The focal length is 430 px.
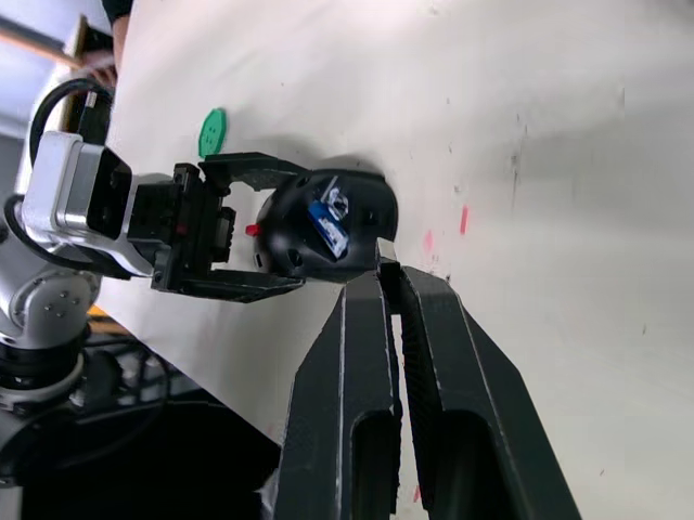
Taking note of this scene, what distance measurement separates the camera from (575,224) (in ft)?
0.478

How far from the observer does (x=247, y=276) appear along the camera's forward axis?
240 mm

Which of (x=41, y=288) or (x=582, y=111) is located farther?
(x=41, y=288)

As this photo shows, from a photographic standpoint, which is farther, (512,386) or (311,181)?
(311,181)

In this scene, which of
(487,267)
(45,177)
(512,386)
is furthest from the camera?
(45,177)

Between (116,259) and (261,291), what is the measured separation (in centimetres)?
9.7

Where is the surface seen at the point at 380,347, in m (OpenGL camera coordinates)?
(0.006, -0.015, -0.068)

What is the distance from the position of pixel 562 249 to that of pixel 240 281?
0.165m

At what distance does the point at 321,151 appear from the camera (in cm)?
26.0

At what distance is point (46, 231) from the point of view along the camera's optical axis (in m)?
0.202

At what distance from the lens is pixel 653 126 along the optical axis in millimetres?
132

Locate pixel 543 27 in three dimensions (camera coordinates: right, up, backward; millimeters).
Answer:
(78, 90, -164)

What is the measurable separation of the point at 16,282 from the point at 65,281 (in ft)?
0.089

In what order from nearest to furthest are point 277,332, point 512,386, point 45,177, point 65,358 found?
point 512,386
point 45,177
point 277,332
point 65,358

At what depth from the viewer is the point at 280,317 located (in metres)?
0.264

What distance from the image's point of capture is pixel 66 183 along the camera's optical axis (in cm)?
19.8

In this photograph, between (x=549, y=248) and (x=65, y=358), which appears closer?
(x=549, y=248)

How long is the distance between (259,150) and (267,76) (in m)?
0.059

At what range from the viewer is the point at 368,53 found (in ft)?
0.787

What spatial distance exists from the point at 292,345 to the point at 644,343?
0.178 m

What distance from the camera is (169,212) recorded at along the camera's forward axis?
9.52 inches

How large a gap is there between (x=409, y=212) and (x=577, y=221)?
0.251 ft

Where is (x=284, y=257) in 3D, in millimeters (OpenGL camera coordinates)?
(-32, -1, -228)
